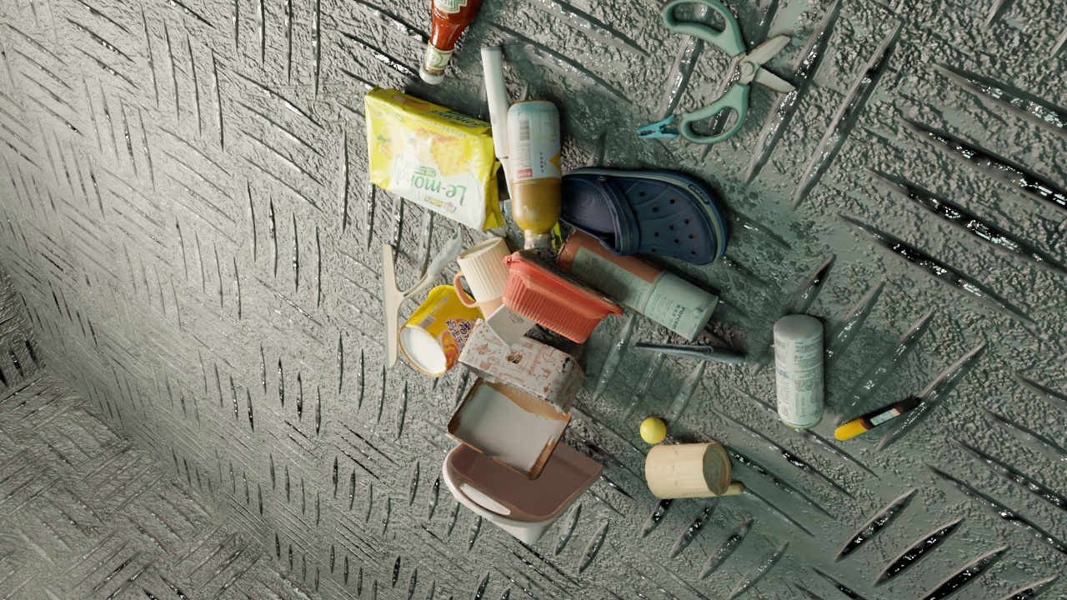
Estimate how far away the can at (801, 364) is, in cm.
97.2
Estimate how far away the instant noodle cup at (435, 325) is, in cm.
132.3
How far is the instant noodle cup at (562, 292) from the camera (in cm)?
104.7
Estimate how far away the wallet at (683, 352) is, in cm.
103.9
